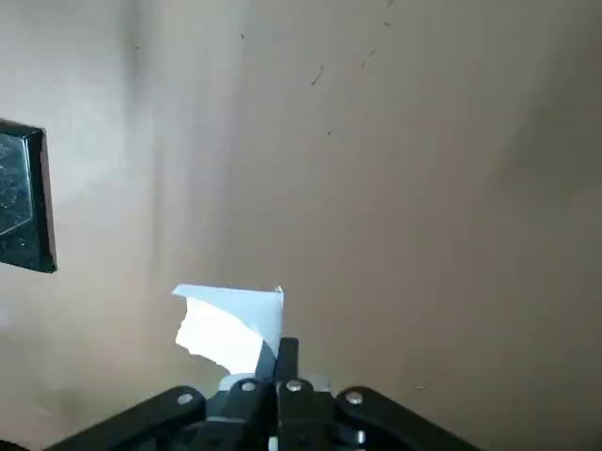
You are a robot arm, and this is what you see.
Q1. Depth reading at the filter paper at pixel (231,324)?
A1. roughly 17.6 cm

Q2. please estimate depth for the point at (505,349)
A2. roughly 50.2 cm

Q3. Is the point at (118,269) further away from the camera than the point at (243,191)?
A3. yes

